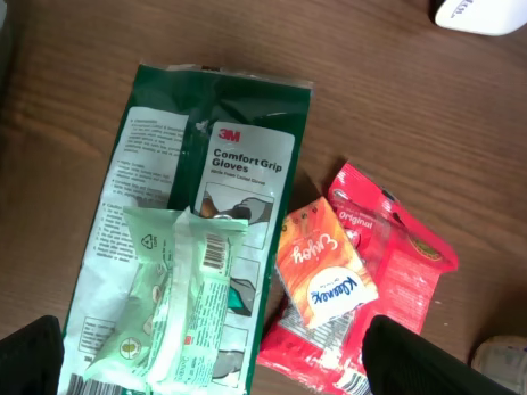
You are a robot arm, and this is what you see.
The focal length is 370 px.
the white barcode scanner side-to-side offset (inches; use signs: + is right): 10.1
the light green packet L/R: left
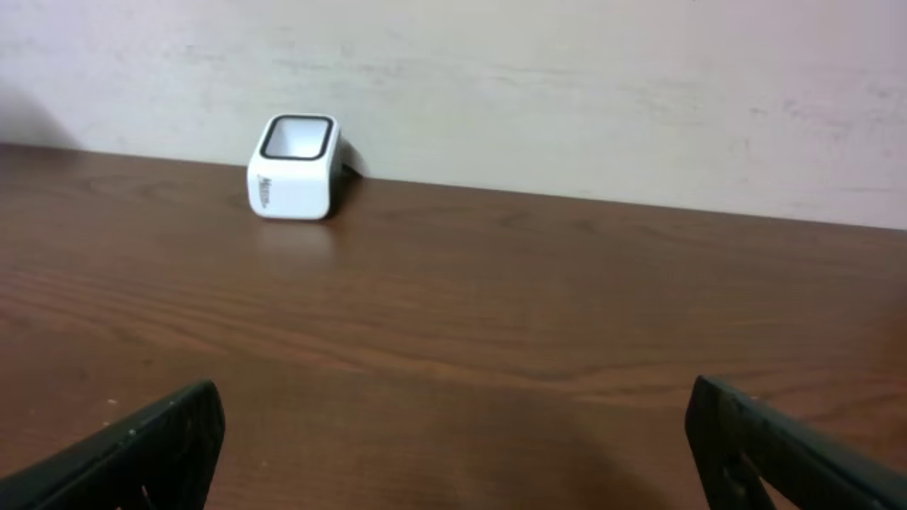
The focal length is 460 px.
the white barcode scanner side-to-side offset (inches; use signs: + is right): -6.5
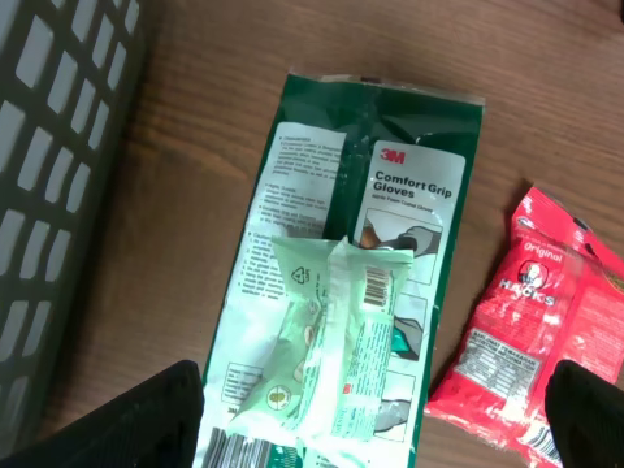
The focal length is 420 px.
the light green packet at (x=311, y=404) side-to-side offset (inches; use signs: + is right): -1.2
